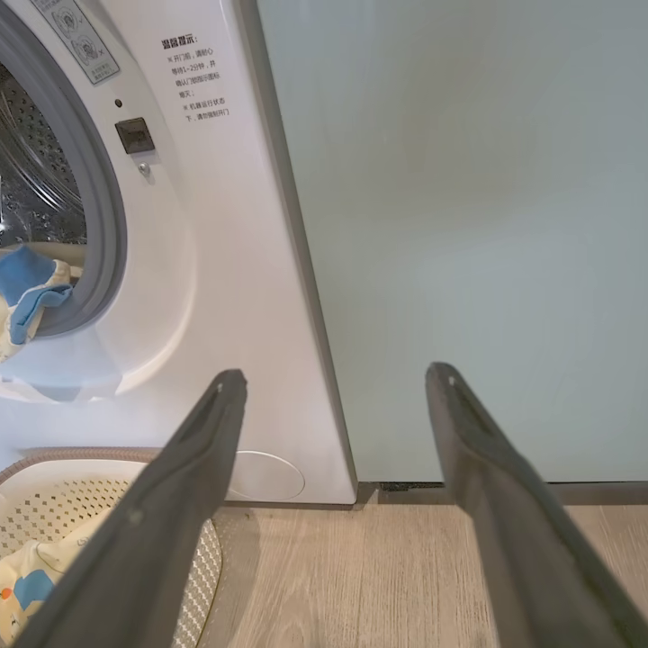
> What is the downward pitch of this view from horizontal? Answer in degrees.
35 degrees
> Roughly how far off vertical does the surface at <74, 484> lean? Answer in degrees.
10 degrees
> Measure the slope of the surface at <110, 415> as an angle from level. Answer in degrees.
89 degrees
